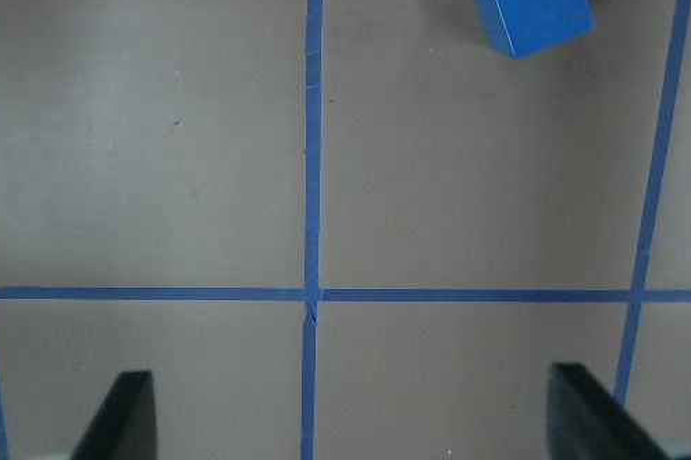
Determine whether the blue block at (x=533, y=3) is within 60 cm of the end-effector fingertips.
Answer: Yes
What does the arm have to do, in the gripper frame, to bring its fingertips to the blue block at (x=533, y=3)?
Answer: 12.1 cm to the right, 11.7 cm up, 22.2 cm forward
